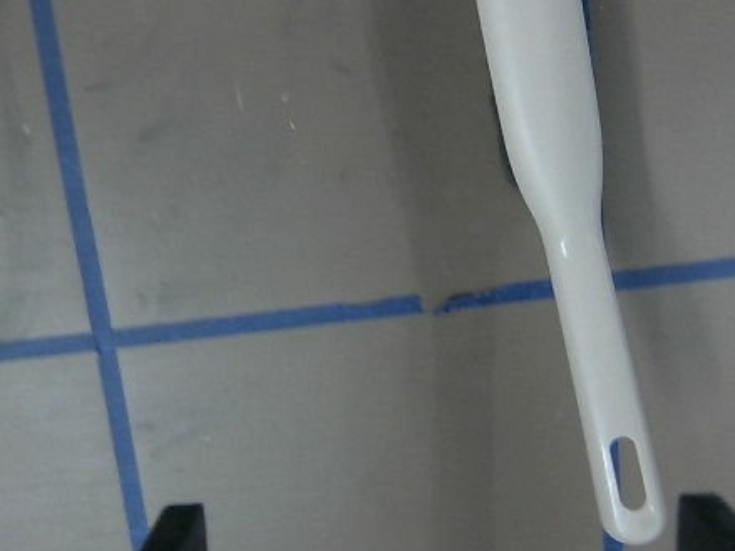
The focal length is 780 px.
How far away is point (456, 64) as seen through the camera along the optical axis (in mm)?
346

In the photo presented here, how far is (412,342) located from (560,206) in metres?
0.106

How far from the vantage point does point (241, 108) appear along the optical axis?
0.352 m

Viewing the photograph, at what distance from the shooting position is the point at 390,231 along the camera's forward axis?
36.5 centimetres

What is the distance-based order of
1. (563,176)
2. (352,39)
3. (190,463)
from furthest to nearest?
1. (190,463)
2. (352,39)
3. (563,176)

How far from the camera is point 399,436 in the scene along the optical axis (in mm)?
389

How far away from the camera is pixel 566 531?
39.9 centimetres

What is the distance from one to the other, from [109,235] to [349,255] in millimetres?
113

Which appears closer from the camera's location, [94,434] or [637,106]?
[637,106]

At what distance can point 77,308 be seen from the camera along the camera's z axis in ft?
1.233

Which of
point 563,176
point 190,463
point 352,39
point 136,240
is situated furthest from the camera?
point 190,463

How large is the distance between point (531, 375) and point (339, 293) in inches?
4.01

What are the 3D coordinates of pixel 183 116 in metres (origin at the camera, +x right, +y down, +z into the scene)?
(-0.084, -0.073, 0.354)

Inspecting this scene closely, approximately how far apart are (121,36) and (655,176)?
25.2 cm

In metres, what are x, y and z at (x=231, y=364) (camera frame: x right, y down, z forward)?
(-0.066, 0.043, 0.381)

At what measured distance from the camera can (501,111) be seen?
30.8cm

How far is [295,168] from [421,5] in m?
0.092

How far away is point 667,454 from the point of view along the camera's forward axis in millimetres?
388

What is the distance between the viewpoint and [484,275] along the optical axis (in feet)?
1.210

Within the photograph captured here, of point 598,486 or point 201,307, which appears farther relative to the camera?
point 201,307

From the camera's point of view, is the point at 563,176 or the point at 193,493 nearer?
the point at 563,176

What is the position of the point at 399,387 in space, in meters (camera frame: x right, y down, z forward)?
(0.016, 0.055, 0.383)

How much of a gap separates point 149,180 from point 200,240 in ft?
0.119
